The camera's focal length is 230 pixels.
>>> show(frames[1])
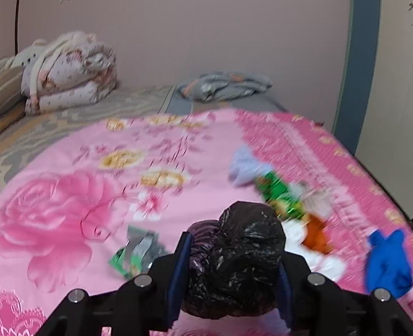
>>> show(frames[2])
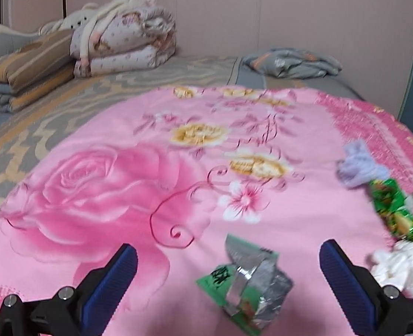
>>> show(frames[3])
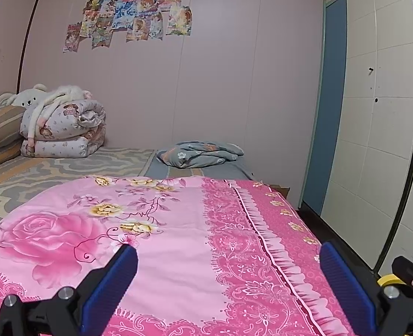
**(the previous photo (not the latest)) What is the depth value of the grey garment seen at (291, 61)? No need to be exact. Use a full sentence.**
Seen from the camera, the grey garment seen at (291, 61) lies at a depth of 95 cm.

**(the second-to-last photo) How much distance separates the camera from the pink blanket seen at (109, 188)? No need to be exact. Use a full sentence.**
The depth of the pink blanket seen at (109, 188) is 30 cm.

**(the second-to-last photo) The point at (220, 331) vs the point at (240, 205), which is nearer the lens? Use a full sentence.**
In the depth comparison of the point at (220, 331) and the point at (240, 205), the closer one is the point at (220, 331).

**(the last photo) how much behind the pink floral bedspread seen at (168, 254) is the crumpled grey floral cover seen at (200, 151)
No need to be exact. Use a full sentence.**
The distance from the camera to the crumpled grey floral cover seen at (200, 151) exceeds that to the pink floral bedspread seen at (168, 254) by 97 cm.

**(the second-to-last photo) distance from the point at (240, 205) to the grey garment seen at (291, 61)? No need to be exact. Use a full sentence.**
From the point at (240, 205) to the grey garment seen at (291, 61) it is 94 cm.

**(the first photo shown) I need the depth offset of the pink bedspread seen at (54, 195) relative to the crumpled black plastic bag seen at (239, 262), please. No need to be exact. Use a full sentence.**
Relative to the crumpled black plastic bag seen at (239, 262), the pink bedspread seen at (54, 195) is further back by 27 cm.

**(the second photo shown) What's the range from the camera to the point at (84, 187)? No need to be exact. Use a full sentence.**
The camera sees the point at (84, 187) at a depth of 30 cm.

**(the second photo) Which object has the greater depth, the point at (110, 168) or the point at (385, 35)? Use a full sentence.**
Comparing how far the point at (110, 168) and the point at (385, 35) are from the camera, the farther is the point at (385, 35).

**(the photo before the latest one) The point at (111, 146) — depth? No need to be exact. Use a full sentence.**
Along the camera's viewing axis, the point at (111, 146) is 39 cm out.

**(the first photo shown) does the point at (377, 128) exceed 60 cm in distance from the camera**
Yes.

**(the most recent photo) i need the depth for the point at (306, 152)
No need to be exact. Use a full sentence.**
Seen from the camera, the point at (306, 152) lies at a depth of 191 cm.

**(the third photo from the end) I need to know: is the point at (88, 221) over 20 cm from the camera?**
Yes.

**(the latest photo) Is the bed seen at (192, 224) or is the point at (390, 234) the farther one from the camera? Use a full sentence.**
For the bed seen at (192, 224) versus the point at (390, 234), the deeper object is the point at (390, 234).

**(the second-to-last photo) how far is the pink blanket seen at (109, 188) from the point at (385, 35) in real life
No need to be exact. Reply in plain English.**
Straight-line distance, the point at (385, 35) to the pink blanket seen at (109, 188): 183 cm.

